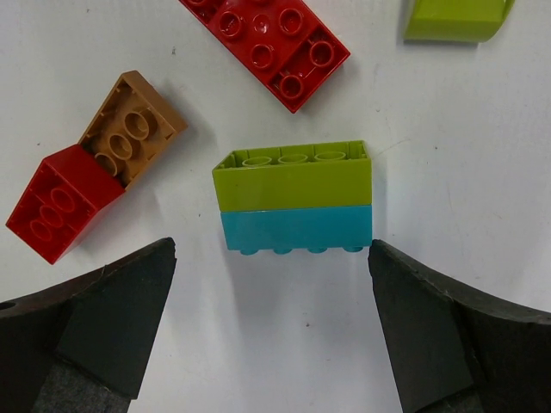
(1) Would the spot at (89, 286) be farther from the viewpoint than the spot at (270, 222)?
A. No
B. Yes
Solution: A
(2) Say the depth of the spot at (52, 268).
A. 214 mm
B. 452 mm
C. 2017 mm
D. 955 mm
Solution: A
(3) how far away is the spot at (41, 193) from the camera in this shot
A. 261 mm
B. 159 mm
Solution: B
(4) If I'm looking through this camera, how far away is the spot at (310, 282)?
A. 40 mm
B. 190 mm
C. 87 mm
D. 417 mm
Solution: B
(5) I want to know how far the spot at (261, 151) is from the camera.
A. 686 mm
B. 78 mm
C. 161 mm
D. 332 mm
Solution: C
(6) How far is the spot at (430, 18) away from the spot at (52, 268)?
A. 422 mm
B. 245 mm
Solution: B
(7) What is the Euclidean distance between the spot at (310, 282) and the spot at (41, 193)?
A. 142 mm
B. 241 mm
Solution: A
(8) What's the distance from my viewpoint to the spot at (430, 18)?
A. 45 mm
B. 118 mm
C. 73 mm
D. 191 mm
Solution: B
